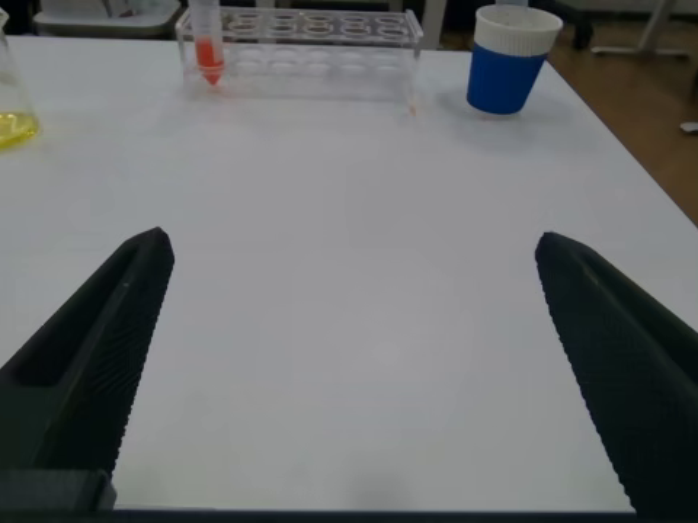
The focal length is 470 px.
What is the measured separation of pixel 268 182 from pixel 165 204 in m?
0.09

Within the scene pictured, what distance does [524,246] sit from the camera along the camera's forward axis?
35.3 cm

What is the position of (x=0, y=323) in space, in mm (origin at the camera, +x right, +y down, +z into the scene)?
(-209, 37, 267)

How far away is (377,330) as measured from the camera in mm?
286

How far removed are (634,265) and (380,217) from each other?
18.3 cm

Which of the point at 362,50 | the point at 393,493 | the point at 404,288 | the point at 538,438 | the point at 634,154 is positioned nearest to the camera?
the point at 393,493

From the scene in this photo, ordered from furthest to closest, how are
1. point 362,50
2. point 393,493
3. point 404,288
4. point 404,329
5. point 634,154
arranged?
point 634,154 → point 362,50 → point 404,288 → point 404,329 → point 393,493

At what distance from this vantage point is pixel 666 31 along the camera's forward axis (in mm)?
3207

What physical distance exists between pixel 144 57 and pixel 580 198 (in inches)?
20.35

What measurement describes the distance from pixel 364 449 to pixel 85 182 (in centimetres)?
31.1

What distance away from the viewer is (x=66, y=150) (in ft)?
1.34

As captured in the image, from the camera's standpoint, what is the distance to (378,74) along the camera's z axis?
1.652ft

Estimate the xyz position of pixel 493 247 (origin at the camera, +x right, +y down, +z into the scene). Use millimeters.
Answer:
(104, -10, 349)

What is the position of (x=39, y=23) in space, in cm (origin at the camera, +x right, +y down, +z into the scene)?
(-129.4, -99.6, 188.7)

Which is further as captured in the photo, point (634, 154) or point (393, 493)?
point (634, 154)

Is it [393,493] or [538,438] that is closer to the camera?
[393,493]

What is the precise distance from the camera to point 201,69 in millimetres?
486

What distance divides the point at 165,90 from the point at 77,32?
1869 mm

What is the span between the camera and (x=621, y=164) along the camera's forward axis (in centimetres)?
44.5

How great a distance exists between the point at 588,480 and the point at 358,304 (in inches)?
5.92

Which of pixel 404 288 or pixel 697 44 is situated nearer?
pixel 404 288

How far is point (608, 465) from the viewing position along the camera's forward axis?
237 millimetres

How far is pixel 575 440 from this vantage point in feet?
0.80
